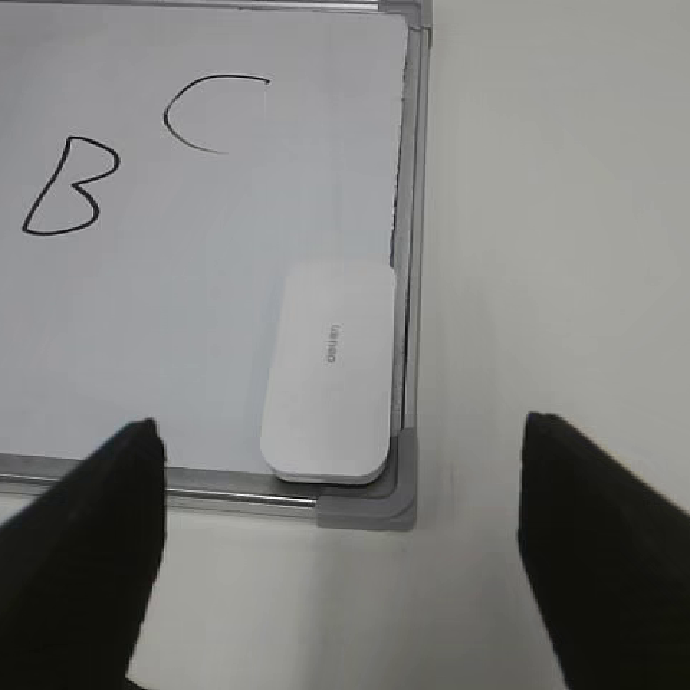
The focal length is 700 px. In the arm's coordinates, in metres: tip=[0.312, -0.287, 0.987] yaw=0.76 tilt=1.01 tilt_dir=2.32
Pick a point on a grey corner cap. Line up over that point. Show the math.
Grey corner cap: at (397, 503)
Spot straight below the gripper: (331, 654)
Error right in the picture ≈ 0.030 m
Error up in the picture ≈ 0.060 m
Picture right, in the arm's axes = (cos(yaw), sin(yaw)) = (cos(0.76), sin(0.76)) = (0.725, 0.689)
Picture up, in the arm's axes = (-sin(yaw), cos(yaw)) = (-0.689, 0.725)
Move = error right · picture right + error up · picture up = 0.030 · (0.725, 0.689) + 0.060 · (-0.689, 0.725) = (-0.020, 0.064) m
Goal = tip + move = (0.312, -0.287) + (-0.020, 0.064) = (0.292, -0.223) m
Distance to move = √((-0.020)² + 0.064²) = 0.067 m
Already lined up (within 0.02 m)? 0.067 ≥ 0.02, so no
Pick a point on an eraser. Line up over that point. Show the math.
Eraser: at (331, 368)
Spot straight below the gripper: (331, 654)
Error right in the picture ≈ 0.001 m
Error up in the picture ≈ 0.132 m
Picture right, in the arm's axes = (cos(yaw), sin(yaw)) = (cos(0.76), sin(0.76)) = (0.725, 0.689)
Picture up, in the arm's axes = (-sin(yaw), cos(yaw)) = (-0.689, 0.725)
Move = error right · picture right + error up · picture up = 0.001 · (0.725, 0.689) + 0.132 · (-0.689, 0.725) = (-0.090, 0.096) m
Goal = tip + move = (0.312, -0.287) + (-0.090, 0.096) = (0.222, -0.191) m
Distance to move = √((-0.090)² + 0.096²) = 0.132 m
Already lined up (within 0.02 m)? 0.132 ≥ 0.02, so no
